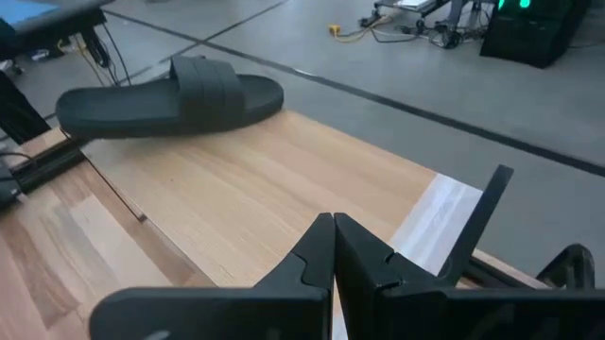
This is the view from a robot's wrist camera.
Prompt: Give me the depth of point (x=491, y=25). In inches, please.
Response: 88.3 inches

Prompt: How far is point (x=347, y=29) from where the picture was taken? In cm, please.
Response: 301.6 centimetres

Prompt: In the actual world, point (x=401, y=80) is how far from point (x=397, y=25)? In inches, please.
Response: 39.0 inches

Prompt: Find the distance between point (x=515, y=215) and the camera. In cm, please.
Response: 137.5 centimetres

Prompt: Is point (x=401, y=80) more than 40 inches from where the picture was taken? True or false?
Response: true

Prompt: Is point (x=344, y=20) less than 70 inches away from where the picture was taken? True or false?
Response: false

